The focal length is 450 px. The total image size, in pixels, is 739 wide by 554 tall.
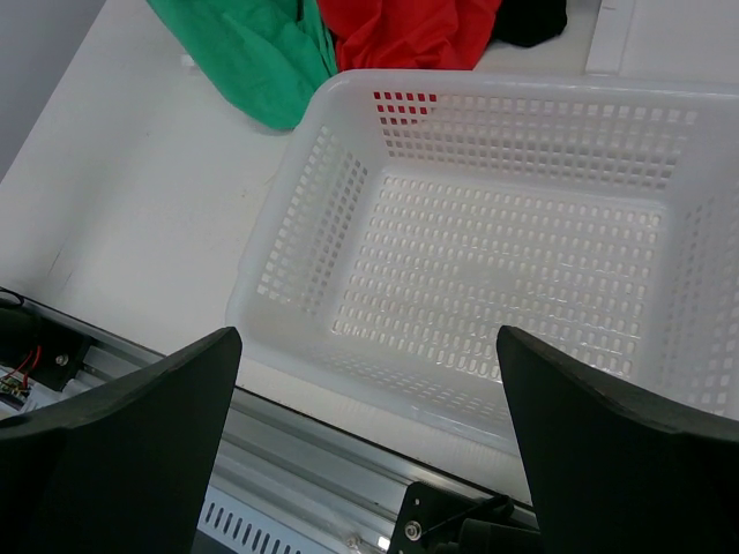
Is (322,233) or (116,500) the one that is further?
(322,233)

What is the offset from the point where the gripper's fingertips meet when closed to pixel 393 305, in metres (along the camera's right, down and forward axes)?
(0.022, 0.004, 0.277)

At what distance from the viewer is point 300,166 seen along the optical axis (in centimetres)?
38.9

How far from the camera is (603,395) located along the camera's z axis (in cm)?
8.7

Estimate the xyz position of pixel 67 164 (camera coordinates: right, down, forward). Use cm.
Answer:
(-45.2, -17.6, 66.4)

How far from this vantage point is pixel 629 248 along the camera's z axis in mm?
374

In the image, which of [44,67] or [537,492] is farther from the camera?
[44,67]

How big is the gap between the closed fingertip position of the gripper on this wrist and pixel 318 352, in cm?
22.1

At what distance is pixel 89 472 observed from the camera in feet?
0.24

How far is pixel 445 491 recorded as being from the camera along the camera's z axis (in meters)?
0.36

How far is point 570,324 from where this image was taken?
1.214 feet

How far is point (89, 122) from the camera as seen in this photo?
2.231 ft

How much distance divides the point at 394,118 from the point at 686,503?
1.300 ft

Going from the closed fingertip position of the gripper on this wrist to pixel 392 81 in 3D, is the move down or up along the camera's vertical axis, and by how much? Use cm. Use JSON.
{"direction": "up", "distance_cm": 18.8}

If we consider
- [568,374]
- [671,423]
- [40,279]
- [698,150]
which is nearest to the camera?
[671,423]

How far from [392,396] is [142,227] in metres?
0.44

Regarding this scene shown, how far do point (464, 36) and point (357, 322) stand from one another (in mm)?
317

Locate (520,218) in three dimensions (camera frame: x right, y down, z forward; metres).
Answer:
(0.137, -0.059, 0.414)

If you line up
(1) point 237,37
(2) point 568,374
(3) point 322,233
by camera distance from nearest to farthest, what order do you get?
(2) point 568,374 → (3) point 322,233 → (1) point 237,37

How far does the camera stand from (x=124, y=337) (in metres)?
0.52

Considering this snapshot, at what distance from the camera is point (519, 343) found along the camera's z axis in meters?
0.13

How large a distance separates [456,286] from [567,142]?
0.496 ft

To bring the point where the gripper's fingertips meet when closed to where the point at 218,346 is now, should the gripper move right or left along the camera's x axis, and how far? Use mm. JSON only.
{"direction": "left", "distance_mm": 43}

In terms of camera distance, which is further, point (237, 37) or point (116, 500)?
point (237, 37)

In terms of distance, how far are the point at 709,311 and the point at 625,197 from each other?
5.29 inches

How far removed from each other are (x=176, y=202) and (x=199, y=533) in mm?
376

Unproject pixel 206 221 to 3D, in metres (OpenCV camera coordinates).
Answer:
(-0.197, -0.074, 0.538)
